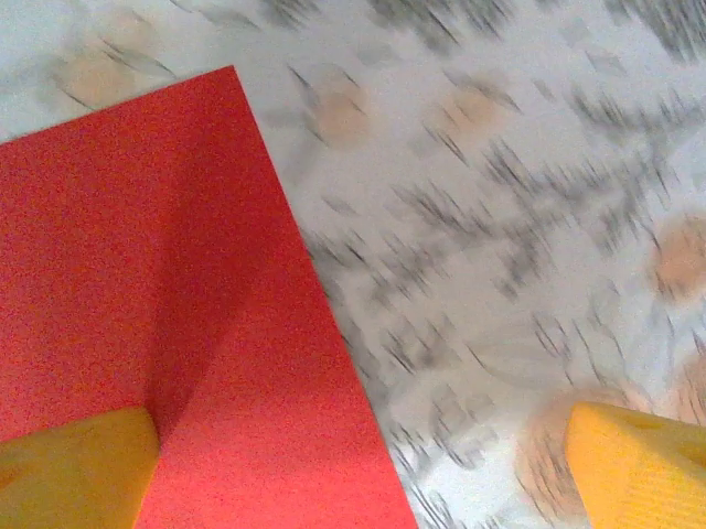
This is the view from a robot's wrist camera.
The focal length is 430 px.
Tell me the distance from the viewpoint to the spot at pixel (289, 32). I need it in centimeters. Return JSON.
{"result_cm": 8.7}

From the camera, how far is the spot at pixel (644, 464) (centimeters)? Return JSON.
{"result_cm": 7.0}

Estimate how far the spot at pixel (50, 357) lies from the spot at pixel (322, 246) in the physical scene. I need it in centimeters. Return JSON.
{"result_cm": 6.1}

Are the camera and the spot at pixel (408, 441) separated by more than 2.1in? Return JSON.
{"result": true}

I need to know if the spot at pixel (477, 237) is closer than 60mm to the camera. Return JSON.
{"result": false}

